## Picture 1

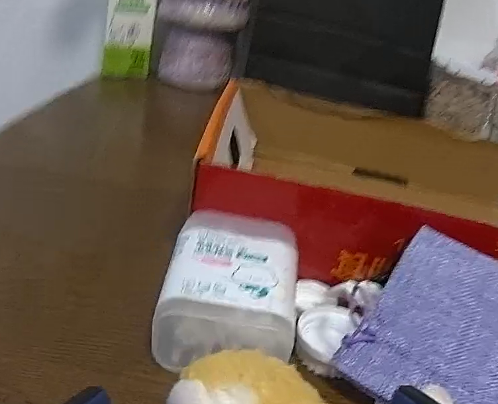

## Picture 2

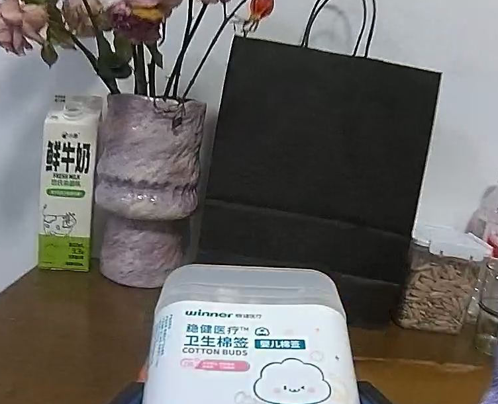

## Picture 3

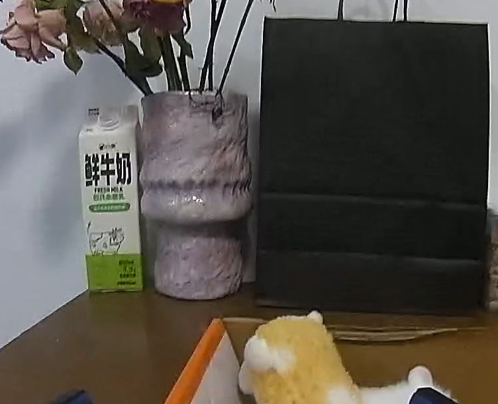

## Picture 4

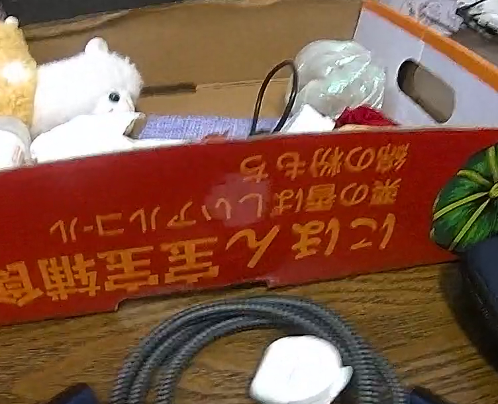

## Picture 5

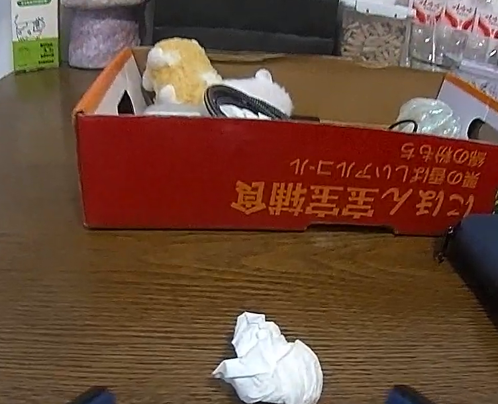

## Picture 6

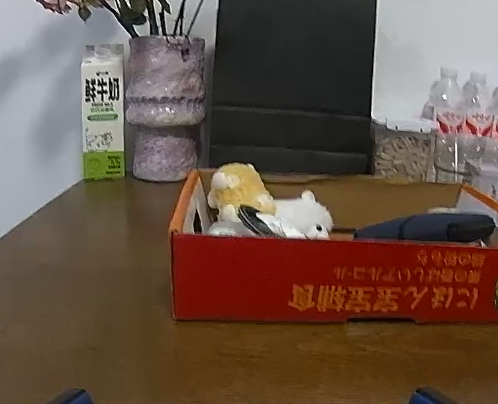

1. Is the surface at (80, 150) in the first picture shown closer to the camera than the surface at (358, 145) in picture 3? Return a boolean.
True
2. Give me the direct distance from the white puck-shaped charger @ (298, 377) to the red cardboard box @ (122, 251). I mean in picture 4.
About 0.072 m
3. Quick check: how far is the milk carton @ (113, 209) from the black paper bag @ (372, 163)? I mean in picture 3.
About 0.310 m
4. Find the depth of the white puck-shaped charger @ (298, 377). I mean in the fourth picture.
About 0.148 m
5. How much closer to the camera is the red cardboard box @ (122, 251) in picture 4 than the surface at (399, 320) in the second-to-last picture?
0.068 m
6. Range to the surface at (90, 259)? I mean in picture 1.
About 0.294 m
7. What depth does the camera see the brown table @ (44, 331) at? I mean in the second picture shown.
About 0.469 m
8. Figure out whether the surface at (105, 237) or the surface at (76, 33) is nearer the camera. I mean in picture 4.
The surface at (105, 237)
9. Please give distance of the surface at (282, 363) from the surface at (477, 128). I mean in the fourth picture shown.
About 0.109 m
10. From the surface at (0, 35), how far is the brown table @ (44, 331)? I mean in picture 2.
About 0.315 m
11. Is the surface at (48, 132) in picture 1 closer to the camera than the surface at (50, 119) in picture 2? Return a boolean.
True
